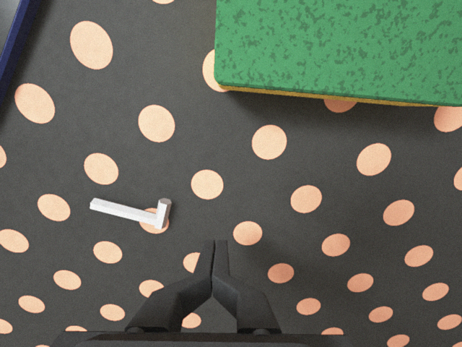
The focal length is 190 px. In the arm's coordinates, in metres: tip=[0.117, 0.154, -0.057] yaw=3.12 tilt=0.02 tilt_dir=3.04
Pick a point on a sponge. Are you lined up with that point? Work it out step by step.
Sponge: pixel (342, 50)
Going straight down, the gripper lands at: (219, 209)
Gap right in the picture ≈ 0.053 m
Gap up in the picture ≈ 0.093 m
Picture right, in the arm's axes = (cos(yaw), sin(yaw)) = (cos(3.12), sin(3.12)) = (-1.000, 0.022)
Picture up, in the arm's axes = (-sin(yaw), cos(yaw)) = (-0.022, -1.000)
Move = gap right × picture right + gap up × picture up = 0.053 × (-1.000, 0.022) + 0.093 × (-0.022, -1.000) = (-0.055, -0.092) m
New position = tip + move = (0.117, 0.154) + (-0.055, -0.092) = (0.062, 0.062) m
Distance to move = √((-0.055)² + (-0.092)²) = 0.107 m
Lined up (within 0.02 m)? 0.107 ≥ 0.02, so no
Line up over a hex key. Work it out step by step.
Hex key: pixel (136, 212)
Going straight down, the gripper lands at: (219, 209)
Gap right in the picture ≈ -0.059 m
Gap up in the picture ≈ 0.003 m
Picture right, in the arm's axes = (cos(yaw), sin(yaw)) = (cos(3.12), sin(3.12)) = (-1.000, 0.022)
Picture up, in the arm's axes = (-sin(yaw), cos(yaw)) = (-0.022, -1.000)
Move = gap right × picture right + gap up × picture up = -0.059 × (-1.000, 0.022) + 0.003 × (-0.022, -1.000) = (0.059, -0.004) m
New position = tip + move = (0.117, 0.154) + (0.059, -0.004) = (0.176, 0.150) m
Distance to move = √(0.059² + (-0.004)²) = 0.059 m
Lined up before the move (within 0.02 m)? 0.059 ≥ 0.02, so no
